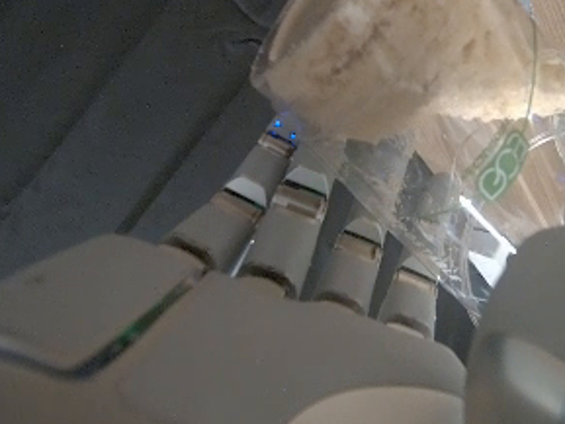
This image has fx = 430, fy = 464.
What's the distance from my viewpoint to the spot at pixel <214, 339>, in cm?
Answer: About 6.8 cm.
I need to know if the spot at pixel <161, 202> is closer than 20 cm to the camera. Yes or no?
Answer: No.
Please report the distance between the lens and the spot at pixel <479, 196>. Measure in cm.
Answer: About 10.4 cm.
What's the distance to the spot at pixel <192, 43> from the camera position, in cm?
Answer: About 49.3 cm.
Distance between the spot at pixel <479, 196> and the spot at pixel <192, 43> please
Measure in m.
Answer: About 0.443 m.
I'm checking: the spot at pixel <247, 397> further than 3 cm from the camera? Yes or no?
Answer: Yes.
